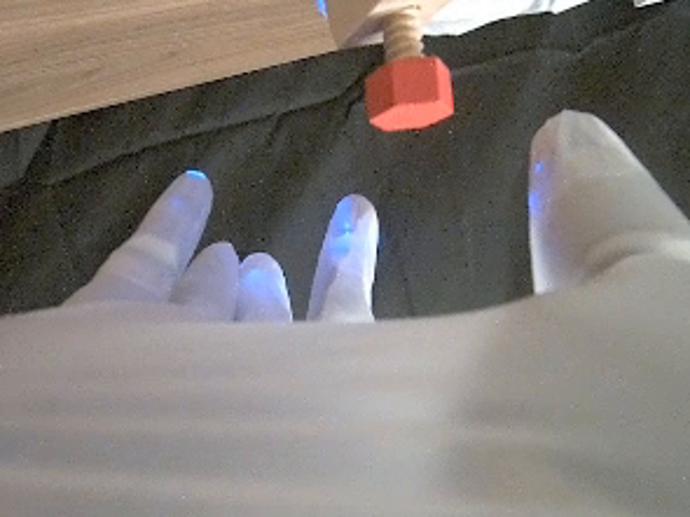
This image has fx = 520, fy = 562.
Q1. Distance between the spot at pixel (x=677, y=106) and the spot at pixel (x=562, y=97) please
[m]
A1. ~0.232 m

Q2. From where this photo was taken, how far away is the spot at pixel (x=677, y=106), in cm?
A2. ~89.6 cm

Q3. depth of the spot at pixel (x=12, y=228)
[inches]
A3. ~20.8 in

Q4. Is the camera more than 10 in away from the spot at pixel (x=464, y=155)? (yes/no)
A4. yes

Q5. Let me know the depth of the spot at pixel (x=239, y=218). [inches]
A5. ~24.3 in

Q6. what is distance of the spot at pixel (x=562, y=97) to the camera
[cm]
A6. ~81.0 cm

